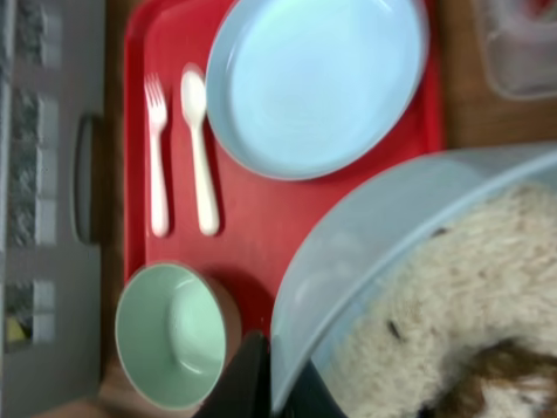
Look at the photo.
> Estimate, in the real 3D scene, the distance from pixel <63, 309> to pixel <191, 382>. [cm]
I'd say 15 centimetres.
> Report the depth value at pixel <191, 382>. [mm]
Maybe 327 millimetres.
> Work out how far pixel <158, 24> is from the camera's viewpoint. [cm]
Close to 40 centimetres.
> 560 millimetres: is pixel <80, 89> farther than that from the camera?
No
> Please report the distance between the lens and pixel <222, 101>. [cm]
34 centimetres or so.
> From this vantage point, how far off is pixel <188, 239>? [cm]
I'd say 36 centimetres.
